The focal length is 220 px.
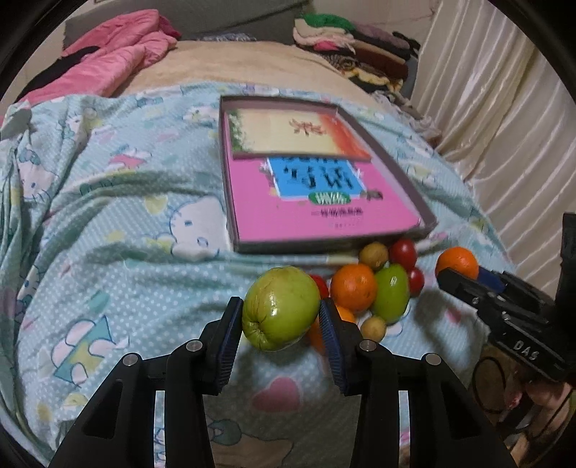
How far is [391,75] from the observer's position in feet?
3.889

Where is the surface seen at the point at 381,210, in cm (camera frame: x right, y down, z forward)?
(11.4, -4.2, 24.0)

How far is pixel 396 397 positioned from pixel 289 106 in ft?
1.339

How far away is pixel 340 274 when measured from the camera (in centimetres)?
17.1

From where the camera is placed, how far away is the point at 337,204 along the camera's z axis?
233mm

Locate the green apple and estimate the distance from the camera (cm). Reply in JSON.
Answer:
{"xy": [281, 308], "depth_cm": 10.0}

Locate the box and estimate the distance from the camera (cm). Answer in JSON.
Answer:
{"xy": [411, 190], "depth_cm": 24.5}

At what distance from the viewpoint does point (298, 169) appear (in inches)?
10.01

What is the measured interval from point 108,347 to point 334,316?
0.157 meters

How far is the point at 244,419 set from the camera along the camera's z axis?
0.114 metres

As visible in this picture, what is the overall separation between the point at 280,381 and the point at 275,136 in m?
0.279

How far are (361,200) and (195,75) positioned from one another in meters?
0.543

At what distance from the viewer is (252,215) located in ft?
0.663

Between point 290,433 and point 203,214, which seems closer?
point 290,433

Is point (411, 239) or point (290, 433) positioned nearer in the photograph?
point (290, 433)

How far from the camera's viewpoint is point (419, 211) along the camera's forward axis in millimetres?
235

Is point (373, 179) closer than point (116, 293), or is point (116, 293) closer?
point (116, 293)

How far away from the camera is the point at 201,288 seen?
0.142 m

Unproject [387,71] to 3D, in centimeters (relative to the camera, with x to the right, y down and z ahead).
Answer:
(79.5, -133.7, 116.2)
